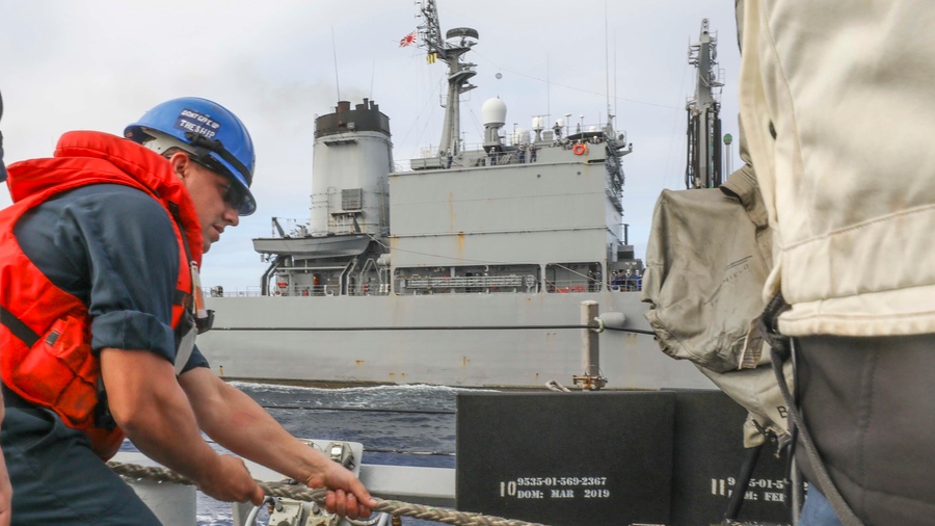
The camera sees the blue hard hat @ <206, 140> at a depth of 236.3 centimetres.
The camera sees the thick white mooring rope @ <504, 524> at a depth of 266.9 centimetres.
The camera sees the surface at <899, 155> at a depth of 131.4 centimetres.
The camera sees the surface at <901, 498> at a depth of 134.4 centimetres.
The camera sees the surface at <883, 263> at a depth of 134.5 centimetres.
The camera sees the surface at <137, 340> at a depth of 195.0 centimetres.
